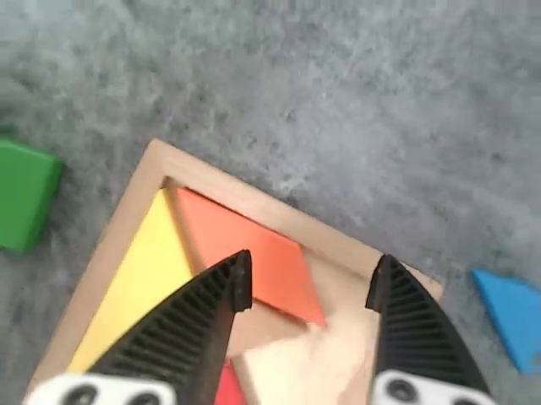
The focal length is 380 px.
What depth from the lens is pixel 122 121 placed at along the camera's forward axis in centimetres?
13.9

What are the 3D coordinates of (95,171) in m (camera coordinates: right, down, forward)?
(-0.068, -0.012, 0.142)

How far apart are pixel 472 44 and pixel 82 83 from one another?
0.142 m

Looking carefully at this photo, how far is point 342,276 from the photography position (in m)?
0.150

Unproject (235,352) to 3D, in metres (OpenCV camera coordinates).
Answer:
(-0.016, 0.056, 0.144)

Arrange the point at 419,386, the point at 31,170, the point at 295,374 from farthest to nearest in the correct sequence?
the point at 295,374, the point at 31,170, the point at 419,386

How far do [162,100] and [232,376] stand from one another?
0.107 meters

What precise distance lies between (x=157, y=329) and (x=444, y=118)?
0.123 m

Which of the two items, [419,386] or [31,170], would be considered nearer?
[419,386]

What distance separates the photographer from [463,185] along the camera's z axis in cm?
14.8

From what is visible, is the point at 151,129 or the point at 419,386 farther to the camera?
the point at 151,129

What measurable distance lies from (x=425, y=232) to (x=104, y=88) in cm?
13.2

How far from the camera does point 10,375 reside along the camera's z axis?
0.150 m

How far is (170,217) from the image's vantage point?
5.33 inches

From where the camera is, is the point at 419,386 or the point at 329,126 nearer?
the point at 419,386

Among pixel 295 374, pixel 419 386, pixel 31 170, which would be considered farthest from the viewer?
pixel 295 374

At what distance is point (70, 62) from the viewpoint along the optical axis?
13.6 cm

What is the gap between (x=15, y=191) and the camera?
13.0cm

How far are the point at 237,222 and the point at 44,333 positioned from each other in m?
0.089

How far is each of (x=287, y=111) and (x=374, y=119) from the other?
0.108ft

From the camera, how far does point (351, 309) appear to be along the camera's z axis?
152 mm

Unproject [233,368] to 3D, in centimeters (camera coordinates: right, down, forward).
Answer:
(-1.8, 6.6, 15.3)

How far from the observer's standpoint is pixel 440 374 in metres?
0.079
